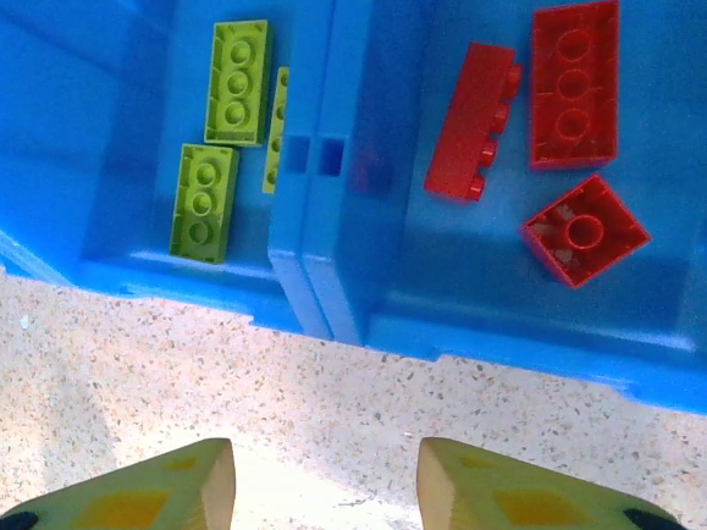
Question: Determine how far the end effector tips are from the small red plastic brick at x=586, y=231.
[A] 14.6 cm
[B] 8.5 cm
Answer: A

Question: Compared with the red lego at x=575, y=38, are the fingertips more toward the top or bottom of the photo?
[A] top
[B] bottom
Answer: B

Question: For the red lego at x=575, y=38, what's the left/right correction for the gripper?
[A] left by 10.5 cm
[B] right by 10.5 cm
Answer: B

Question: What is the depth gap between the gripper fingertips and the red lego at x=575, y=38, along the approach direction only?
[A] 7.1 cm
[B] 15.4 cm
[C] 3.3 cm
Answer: B

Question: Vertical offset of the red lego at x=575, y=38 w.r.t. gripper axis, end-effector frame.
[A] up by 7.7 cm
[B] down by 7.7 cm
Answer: A

